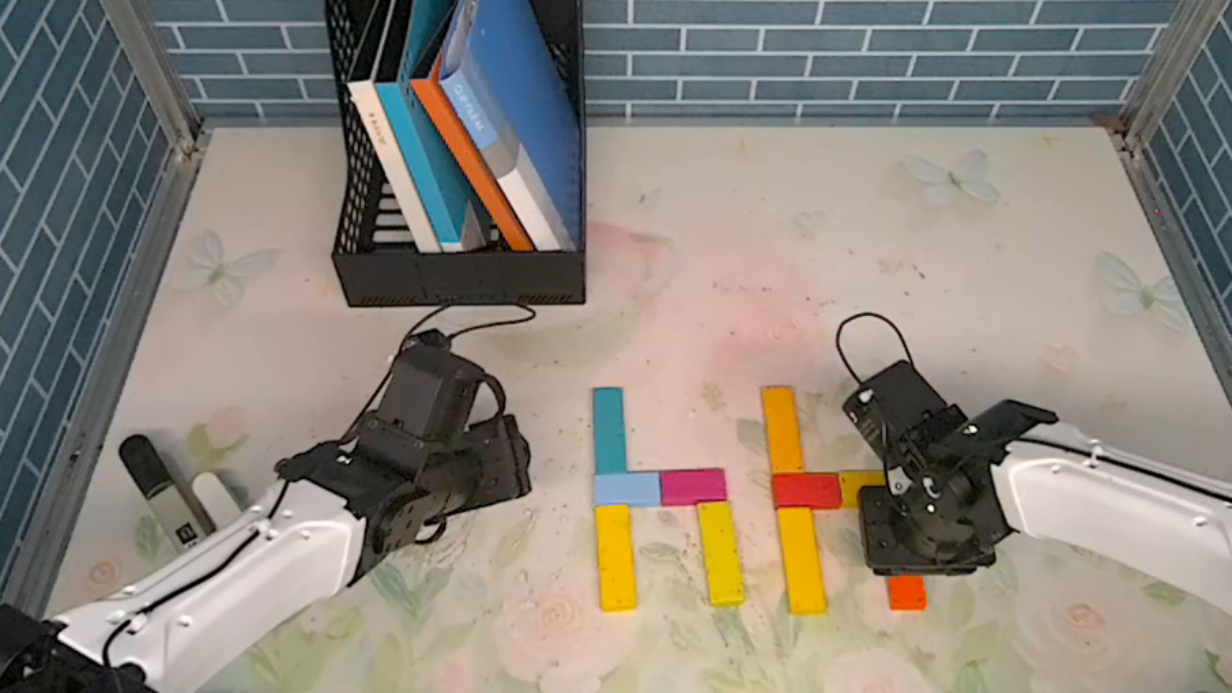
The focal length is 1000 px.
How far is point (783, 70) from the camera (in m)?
1.220
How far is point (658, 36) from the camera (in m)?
1.171
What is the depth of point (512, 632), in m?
0.852
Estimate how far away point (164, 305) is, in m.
1.072
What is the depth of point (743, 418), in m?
0.986
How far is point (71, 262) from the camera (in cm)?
103.5
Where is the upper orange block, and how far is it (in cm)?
(782, 420), 98.0 cm
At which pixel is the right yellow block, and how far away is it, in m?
(801, 552), 0.895 m
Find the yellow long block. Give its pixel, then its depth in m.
(616, 541), 0.898 m
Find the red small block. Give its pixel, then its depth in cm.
(788, 490), 93.7 cm
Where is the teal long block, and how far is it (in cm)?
(610, 422), 98.1 cm
